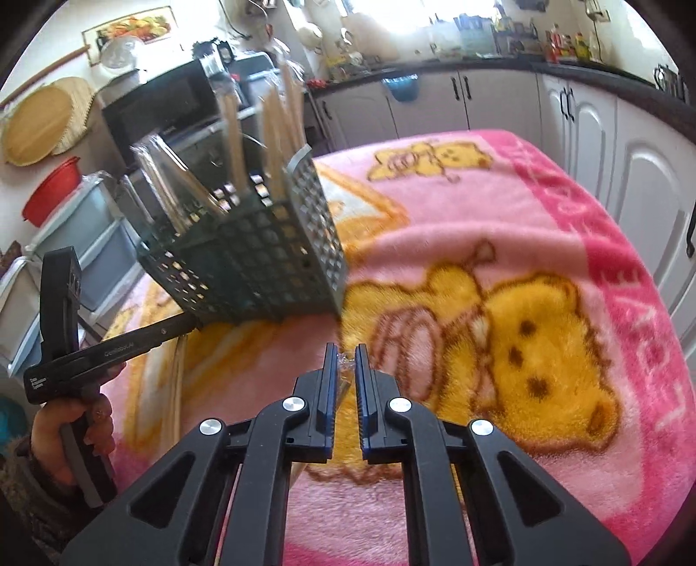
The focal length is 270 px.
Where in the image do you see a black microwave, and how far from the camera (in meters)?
(161,109), 0.572 meters

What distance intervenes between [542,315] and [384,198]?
0.245 m

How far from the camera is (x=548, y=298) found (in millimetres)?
159

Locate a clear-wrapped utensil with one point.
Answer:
(343,383)

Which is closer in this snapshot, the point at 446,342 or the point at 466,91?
the point at 446,342

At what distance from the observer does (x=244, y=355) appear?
21.8 centimetres

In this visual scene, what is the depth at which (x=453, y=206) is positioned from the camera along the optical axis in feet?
0.912

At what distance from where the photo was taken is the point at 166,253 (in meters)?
0.190

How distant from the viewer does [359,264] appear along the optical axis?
0.253 metres

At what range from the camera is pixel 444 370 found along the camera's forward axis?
15.6cm

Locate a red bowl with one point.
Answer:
[52, 191]

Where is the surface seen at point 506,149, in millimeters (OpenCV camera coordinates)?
(280, -236, 355)

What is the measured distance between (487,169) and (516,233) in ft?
0.600

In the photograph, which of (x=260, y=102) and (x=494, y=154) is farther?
(x=494, y=154)

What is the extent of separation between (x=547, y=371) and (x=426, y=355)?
0.278 ft

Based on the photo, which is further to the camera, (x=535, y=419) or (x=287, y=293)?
(x=287, y=293)

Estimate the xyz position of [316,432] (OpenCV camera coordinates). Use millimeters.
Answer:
(-9, 42, 69)

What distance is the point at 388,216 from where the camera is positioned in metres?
0.300

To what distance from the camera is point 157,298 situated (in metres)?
0.360

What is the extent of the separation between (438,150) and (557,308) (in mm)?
371
